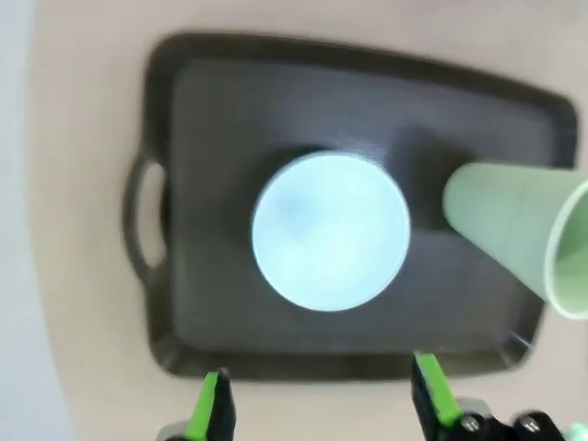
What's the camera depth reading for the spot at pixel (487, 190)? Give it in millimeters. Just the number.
277
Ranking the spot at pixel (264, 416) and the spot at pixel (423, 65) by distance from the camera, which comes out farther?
spot at pixel (264, 416)
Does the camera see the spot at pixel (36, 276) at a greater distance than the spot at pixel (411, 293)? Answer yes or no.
No.
